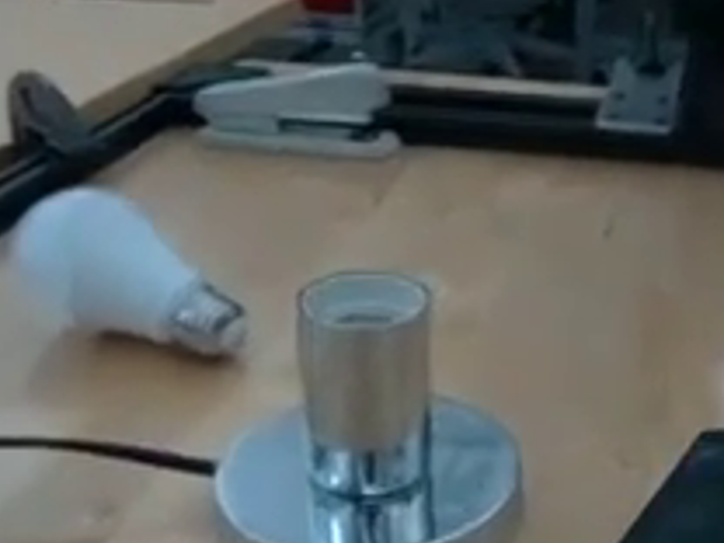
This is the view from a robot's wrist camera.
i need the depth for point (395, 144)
~736 millimetres.
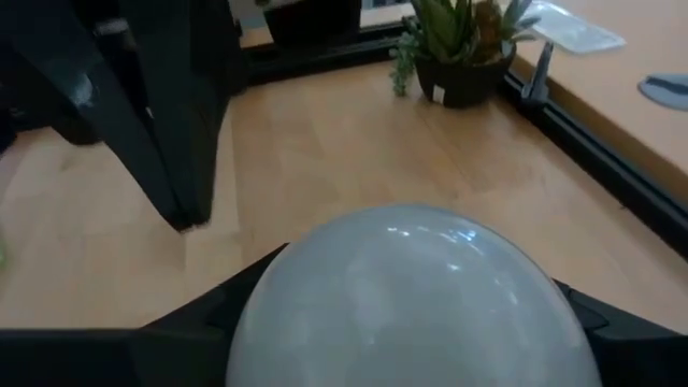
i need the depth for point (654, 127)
~337 millimetres.
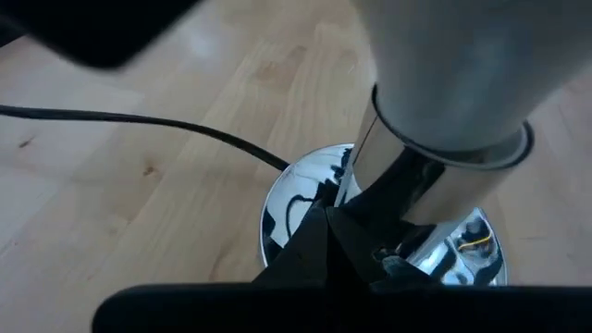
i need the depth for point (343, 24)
~282 millimetres.
